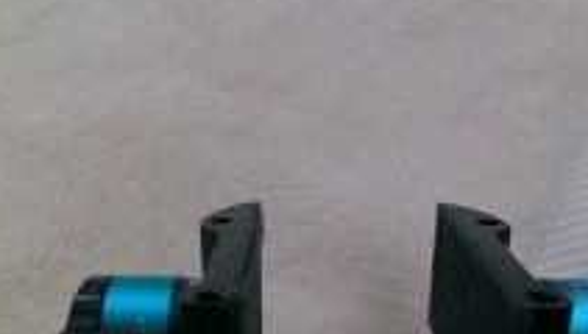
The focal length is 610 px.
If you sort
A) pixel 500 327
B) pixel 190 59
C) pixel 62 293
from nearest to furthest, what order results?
pixel 500 327, pixel 62 293, pixel 190 59

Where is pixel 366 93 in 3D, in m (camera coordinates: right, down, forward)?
(0.022, -0.022, 0.185)

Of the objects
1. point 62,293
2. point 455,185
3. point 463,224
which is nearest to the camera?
point 463,224

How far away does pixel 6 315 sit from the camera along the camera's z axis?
13.9 cm

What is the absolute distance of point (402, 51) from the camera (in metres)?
0.196

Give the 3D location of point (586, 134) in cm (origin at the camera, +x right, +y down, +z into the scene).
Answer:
(8.5, -0.9, 17.7)

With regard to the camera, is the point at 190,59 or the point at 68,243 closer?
the point at 68,243

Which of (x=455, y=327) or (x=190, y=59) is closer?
(x=455, y=327)

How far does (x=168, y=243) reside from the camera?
152 mm

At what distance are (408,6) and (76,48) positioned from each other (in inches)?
4.30

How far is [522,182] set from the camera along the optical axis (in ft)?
0.543

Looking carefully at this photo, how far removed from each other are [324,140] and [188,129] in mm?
39

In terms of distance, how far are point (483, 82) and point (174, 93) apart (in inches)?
3.70

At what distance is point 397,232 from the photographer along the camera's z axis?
6.10 inches

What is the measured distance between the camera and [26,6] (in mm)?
206

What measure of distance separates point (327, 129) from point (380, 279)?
5.0cm

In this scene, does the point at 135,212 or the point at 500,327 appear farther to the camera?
the point at 135,212

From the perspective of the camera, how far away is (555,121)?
179mm

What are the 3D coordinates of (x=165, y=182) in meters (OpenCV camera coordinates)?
(-0.035, 0.004, 0.163)

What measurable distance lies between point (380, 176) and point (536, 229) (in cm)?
4.3

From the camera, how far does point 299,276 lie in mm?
147

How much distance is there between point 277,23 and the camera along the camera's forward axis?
20.3 centimetres
